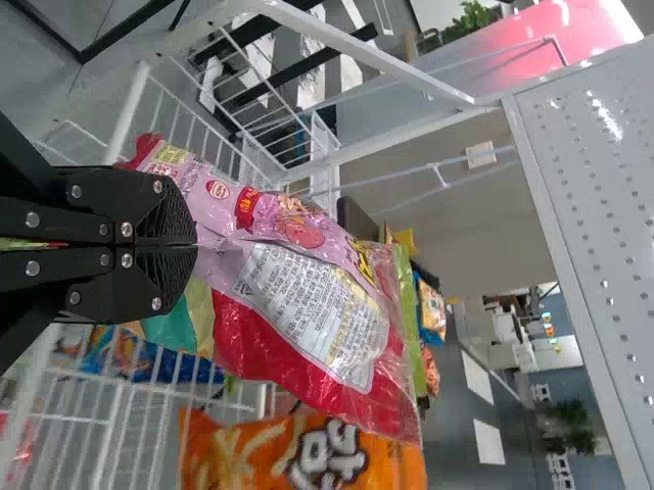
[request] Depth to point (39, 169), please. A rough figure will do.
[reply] Roughly 10 centimeters from the viewpoint.
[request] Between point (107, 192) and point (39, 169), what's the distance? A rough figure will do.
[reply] 2 centimeters or so.
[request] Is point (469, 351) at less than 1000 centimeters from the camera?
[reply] yep
